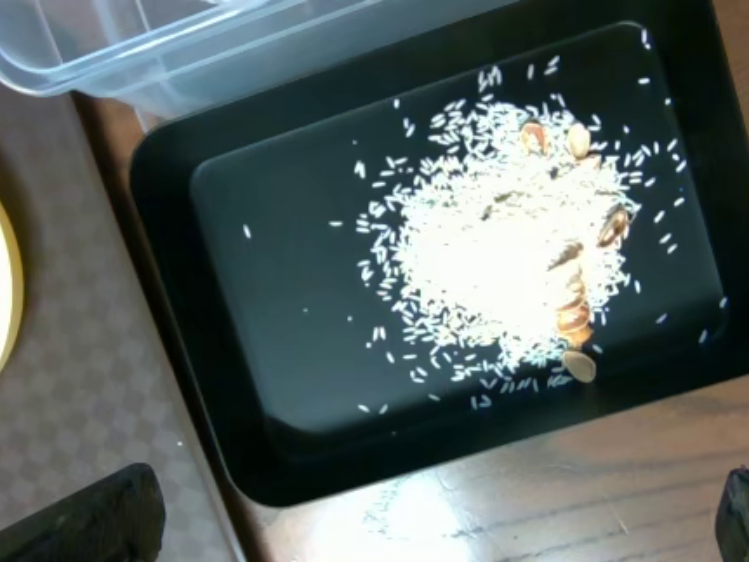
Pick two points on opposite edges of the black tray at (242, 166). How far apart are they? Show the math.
True span ≈ 19.7 cm
Opposite edges: (405, 42), (518, 438)
Span in the image = √((518 − 405)² + (438 − 42)²) = 412 px
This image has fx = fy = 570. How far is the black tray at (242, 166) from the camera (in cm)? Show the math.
Depth = focal length × true span / span in the image = 570 × 19.7 / 412 = 27.3 cm
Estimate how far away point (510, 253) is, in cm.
29.0
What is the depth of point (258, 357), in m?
0.302
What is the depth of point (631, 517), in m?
0.305
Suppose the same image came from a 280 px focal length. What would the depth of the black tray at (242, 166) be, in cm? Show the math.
Depth = focal length × true span / span in the image = 280 × 19.7 / 412 = 13.4 cm
